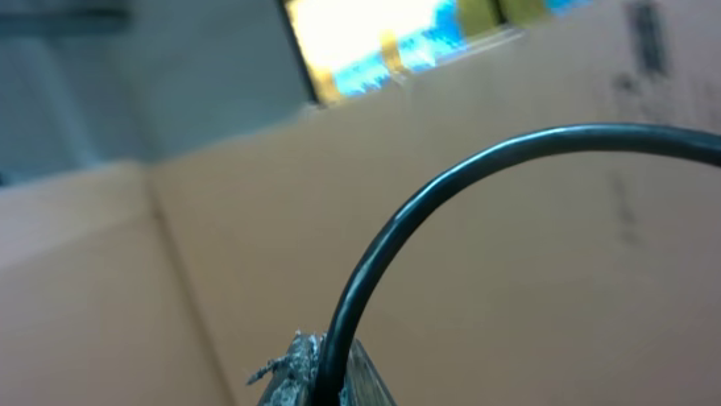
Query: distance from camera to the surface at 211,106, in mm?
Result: 3322 mm
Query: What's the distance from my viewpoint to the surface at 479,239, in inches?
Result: 21.9 in
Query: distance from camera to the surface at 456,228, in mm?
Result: 569 mm
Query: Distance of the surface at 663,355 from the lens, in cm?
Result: 47.8 cm
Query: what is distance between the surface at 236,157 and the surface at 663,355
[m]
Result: 0.670 m
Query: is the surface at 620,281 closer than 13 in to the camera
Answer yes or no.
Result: no
